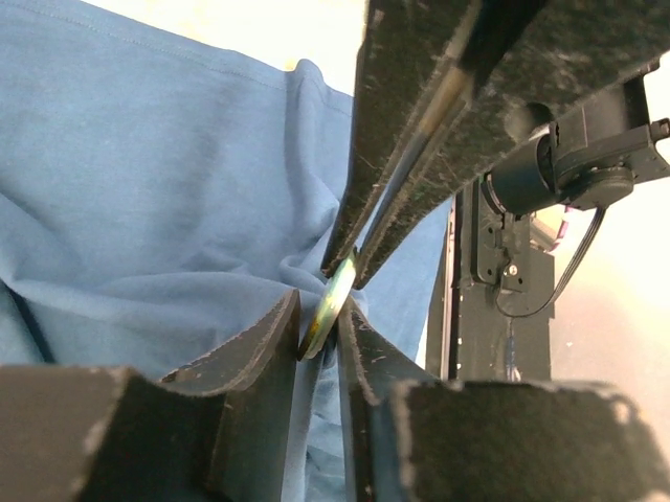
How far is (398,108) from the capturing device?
83mm

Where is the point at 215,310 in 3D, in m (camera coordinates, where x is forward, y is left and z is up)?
(0.186, 0.054, -0.026)

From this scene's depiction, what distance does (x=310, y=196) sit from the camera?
0.958 ft

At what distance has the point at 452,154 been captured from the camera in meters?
0.09

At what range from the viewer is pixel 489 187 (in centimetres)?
38.2

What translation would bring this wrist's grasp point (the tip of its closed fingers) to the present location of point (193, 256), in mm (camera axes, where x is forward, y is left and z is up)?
(111, 83, 16)

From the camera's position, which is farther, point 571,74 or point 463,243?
point 463,243

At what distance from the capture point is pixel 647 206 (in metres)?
0.54

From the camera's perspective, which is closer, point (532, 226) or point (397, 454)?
point (397, 454)

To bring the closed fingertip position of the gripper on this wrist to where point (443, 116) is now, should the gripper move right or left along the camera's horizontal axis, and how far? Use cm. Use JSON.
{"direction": "right", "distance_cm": 2.9}

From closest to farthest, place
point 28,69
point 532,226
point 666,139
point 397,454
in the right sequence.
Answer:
point 397,454 → point 28,69 → point 666,139 → point 532,226

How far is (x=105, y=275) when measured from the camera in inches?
9.11

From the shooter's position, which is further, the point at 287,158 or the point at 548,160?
the point at 548,160

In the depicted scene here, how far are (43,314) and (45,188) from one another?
73mm

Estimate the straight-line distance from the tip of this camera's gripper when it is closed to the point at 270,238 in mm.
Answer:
144

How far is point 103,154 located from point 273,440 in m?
0.23

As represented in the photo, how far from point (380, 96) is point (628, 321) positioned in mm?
517

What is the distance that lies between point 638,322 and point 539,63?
53.3 centimetres

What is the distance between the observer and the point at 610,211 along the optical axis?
494mm

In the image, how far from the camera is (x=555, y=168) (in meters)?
0.31

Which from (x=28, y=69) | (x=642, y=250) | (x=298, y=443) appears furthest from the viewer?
(x=642, y=250)

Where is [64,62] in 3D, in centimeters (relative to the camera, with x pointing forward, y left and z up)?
(25.0, 16.6, 11.8)

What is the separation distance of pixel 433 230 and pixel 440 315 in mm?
74

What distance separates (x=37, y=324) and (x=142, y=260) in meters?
0.06

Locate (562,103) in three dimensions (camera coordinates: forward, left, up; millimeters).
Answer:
(70, -40, 26)

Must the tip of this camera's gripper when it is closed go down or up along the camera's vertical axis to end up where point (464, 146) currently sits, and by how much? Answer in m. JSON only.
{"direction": "up", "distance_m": 0.040}

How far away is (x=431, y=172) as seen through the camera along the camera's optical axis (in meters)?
0.09
